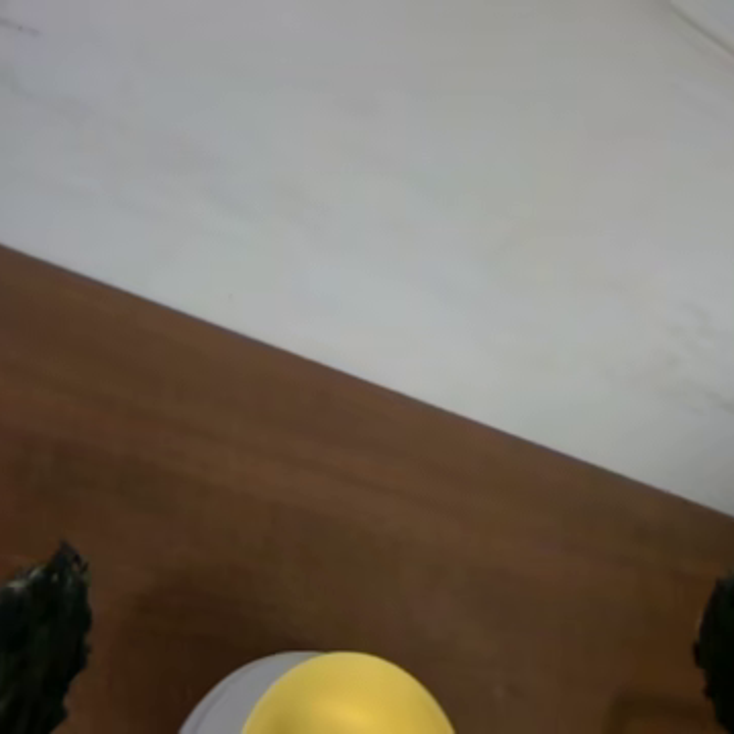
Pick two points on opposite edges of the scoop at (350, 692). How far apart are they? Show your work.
Real span ≈ 11.5 cm
Edges: (208, 692), (429, 692)
Span in pixels = 429 - 208 = 221 px
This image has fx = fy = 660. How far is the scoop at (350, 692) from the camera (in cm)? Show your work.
Distance from the camera = focal length · real span / span in pixels = 660 · 11.5 / 221 = 34.3 cm
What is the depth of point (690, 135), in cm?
44.0
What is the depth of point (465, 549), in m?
0.532
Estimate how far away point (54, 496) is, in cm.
39.8
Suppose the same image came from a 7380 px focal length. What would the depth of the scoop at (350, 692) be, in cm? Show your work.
Distance from the camera = focal length · real span / span in pixels = 7380 · 11.5 / 221 = 384.0 cm
